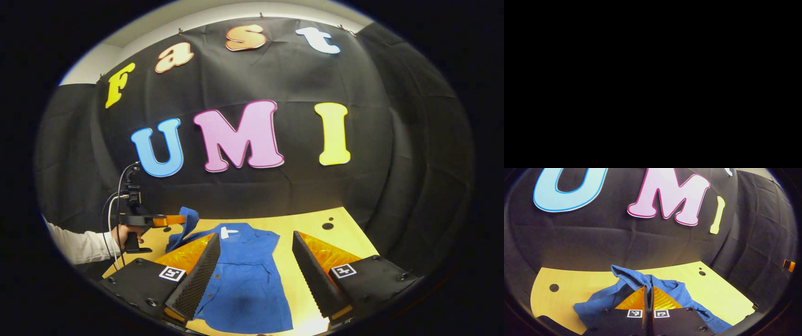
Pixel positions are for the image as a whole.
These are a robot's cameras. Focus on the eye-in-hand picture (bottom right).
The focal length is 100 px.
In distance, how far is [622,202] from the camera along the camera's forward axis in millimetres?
298

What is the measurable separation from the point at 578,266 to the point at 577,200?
0.342 meters

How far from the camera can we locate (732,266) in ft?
2.593

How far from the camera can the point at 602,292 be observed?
0.337m

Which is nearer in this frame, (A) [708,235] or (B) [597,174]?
(B) [597,174]

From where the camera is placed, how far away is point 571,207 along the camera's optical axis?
221mm

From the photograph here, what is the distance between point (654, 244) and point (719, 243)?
632mm

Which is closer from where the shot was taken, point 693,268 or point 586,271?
point 586,271

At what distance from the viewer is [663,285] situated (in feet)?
1.479

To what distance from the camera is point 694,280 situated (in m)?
0.508

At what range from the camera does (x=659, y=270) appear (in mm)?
571

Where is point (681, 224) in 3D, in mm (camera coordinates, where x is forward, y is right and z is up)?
(454, 138, 150)

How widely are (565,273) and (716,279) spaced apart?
88.5 centimetres

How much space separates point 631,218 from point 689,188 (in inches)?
11.79

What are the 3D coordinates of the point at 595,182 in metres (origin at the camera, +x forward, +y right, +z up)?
(0.208, -0.184, 0.254)

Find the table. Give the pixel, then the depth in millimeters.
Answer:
(573, 285), 333 millimeters

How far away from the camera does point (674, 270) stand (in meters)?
0.582

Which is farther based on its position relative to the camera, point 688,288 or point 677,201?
point 688,288
